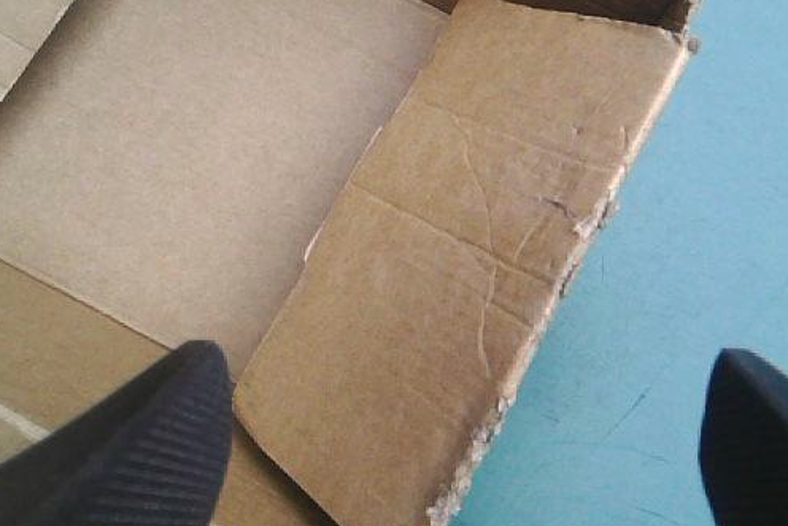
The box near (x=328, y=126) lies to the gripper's left.
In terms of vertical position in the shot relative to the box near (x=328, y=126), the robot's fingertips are further down.
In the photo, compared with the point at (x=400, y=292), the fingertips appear lower.
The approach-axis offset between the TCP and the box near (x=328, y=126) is 19.6 centimeters.
